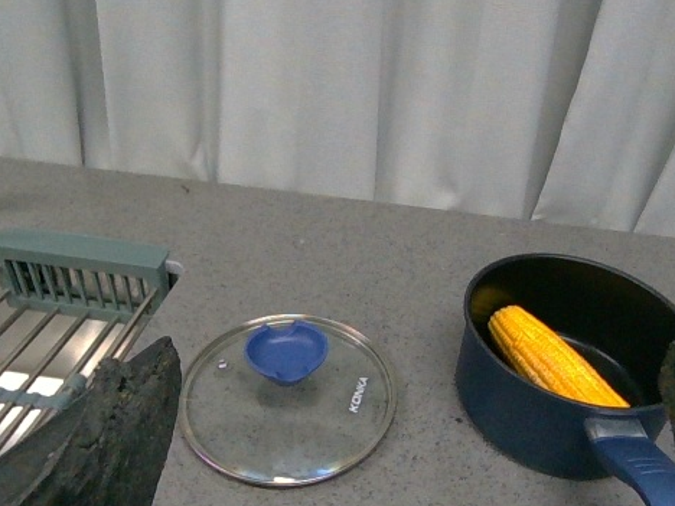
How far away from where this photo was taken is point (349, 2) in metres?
0.596

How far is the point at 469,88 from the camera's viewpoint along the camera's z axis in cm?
63.1

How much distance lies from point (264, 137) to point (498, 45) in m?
0.293

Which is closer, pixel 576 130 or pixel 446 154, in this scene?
pixel 576 130

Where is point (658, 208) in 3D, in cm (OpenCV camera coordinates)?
(38.2, -5.3, 66.5)

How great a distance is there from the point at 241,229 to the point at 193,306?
138 mm

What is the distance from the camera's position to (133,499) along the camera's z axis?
0.275ft

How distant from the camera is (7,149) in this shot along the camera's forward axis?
2.605 feet

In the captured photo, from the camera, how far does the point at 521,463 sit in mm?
406

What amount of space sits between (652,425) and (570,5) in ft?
1.384

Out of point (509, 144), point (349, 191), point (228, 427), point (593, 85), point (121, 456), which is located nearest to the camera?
point (121, 456)

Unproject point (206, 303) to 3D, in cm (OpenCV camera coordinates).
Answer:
(-12.4, 4.8, 55.7)

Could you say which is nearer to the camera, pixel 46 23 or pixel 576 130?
pixel 576 130

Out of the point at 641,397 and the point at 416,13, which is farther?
the point at 416,13

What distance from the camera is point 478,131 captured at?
2.126ft

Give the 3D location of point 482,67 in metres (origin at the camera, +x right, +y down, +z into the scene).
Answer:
(0.154, -0.198, 0.606)

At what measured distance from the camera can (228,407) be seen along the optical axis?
445mm

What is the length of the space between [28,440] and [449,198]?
672mm

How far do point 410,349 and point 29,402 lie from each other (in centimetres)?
34.1

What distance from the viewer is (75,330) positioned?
605 mm

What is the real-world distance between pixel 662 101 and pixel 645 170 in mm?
83

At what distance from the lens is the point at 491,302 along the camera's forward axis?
479 millimetres

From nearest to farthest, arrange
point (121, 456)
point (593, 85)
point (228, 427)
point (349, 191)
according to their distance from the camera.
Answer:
point (121, 456)
point (228, 427)
point (593, 85)
point (349, 191)
